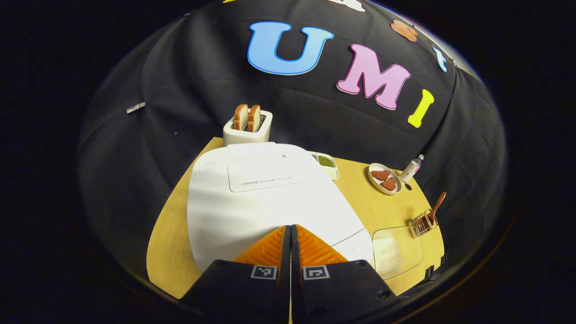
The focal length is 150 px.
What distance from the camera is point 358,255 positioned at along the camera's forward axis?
128 mm

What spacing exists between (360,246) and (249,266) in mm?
144

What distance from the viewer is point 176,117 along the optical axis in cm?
51.2

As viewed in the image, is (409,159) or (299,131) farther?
(409,159)

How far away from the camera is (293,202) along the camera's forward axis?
190mm

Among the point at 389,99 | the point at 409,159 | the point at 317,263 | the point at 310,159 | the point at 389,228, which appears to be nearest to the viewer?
the point at 317,263

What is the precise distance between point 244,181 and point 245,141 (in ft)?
0.66

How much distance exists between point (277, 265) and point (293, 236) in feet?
0.15

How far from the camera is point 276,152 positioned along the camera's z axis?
28.4cm

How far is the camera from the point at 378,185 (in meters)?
0.52

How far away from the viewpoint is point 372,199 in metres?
0.47

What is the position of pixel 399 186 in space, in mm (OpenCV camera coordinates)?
(542, 118, 545)

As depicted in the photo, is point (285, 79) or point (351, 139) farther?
point (351, 139)

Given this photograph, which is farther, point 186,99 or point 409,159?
point 409,159

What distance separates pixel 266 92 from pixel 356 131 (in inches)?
18.53

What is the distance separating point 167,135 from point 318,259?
0.85 meters

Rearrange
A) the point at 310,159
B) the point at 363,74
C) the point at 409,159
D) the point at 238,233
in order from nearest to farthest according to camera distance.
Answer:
the point at 238,233 < the point at 310,159 < the point at 363,74 < the point at 409,159

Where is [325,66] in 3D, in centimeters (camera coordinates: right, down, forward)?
(14.7, -44.2, 42.9)

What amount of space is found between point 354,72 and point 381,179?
1.818ft

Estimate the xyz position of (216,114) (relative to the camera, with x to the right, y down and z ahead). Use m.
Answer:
(-0.330, -0.263, 0.561)

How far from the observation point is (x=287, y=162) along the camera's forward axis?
0.861ft

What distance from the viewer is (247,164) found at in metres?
0.24

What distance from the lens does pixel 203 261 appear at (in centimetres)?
9.9
